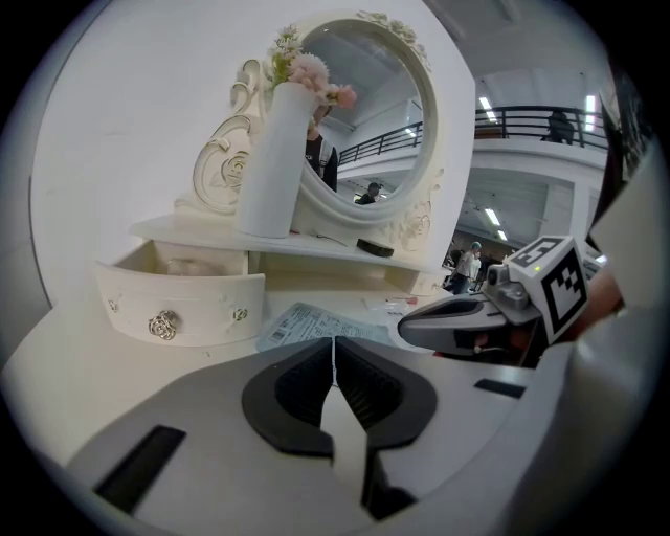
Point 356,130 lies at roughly 4379 mm from the camera.
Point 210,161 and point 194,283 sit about 244 mm from each other.
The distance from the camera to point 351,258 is 277 mm.
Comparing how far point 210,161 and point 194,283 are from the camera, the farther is point 210,161.
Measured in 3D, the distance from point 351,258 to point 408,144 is 4790 mm.
